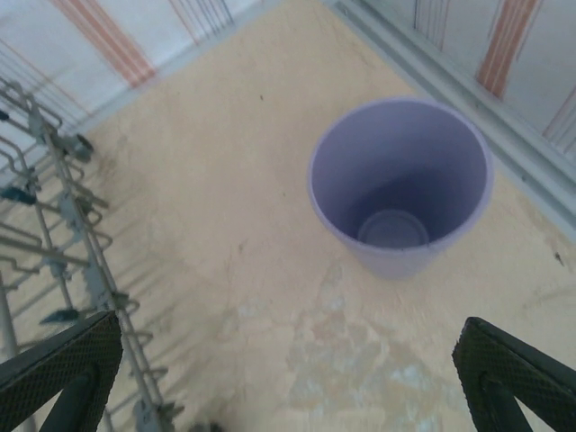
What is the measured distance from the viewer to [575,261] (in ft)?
0.824

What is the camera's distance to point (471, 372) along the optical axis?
9.1 cm

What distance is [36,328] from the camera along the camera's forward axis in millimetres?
349

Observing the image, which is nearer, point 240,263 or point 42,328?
point 240,263

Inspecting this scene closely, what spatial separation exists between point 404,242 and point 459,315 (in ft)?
0.217

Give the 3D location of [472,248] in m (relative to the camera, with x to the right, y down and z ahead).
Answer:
(0.144, 0.027, 0.272)

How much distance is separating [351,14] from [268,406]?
0.410 meters

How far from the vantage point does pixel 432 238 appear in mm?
276

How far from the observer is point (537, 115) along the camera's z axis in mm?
321

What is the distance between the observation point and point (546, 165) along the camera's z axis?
0.985ft

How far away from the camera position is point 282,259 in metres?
0.309

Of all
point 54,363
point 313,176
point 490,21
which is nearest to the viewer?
point 54,363

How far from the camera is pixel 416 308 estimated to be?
267mm

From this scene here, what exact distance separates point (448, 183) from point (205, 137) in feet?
0.841

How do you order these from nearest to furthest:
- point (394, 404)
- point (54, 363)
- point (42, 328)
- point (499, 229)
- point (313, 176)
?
point (54, 363) → point (313, 176) → point (394, 404) → point (499, 229) → point (42, 328)

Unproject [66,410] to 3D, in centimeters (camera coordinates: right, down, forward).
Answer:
(-4.8, 4.3, 7.6)

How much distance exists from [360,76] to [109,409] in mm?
385

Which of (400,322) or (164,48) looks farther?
(164,48)

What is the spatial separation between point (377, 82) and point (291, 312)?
9.28 inches

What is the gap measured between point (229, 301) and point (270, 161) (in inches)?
5.44

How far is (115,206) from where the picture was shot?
379 mm

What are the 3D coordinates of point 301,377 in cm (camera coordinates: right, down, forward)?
(1.2, 12.5, 27.1)
